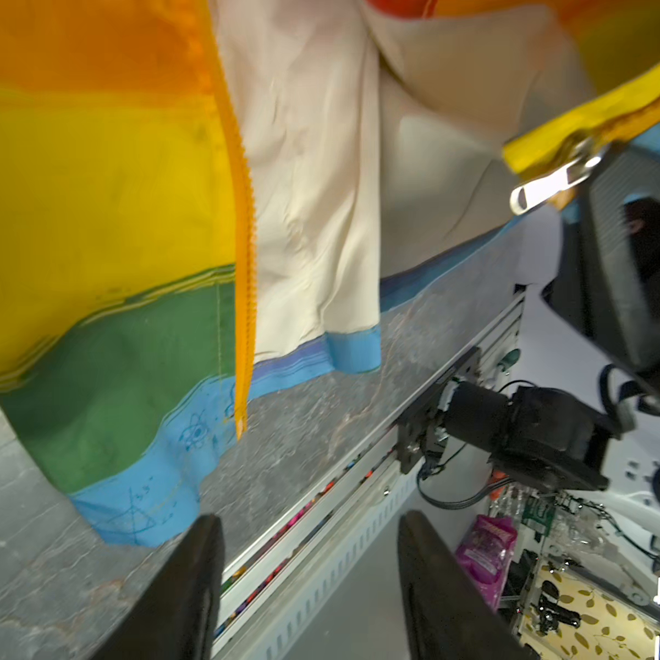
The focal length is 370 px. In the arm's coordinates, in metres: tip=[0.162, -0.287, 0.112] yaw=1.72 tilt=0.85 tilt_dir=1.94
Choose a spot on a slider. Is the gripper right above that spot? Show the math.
Slider: pixel (550, 183)
Going straight down, the gripper lands at: (154, 426)
Error right in the picture: about 0.089 m
Error up in the picture: about 0.082 m
Picture right, in the arm's axes = (cos(yaw), sin(yaw)) = (cos(1.72), sin(1.72)) = (-0.149, 0.989)
Picture up, in the arm's axes = (-sin(yaw), cos(yaw)) = (-0.989, -0.149)
Move = error right * picture right + error up * picture up = 0.089 * (-0.149, 0.989) + 0.082 * (-0.989, -0.149) = (-0.094, 0.076) m
Goal = tip + move = (0.162, -0.287) + (-0.094, 0.076) = (0.068, -0.211) m
Distance to move = sqrt((-0.094)^2 + 0.076^2) = 0.121 m
Lined up (within 0.02 m)? 0.121 >= 0.02, so no
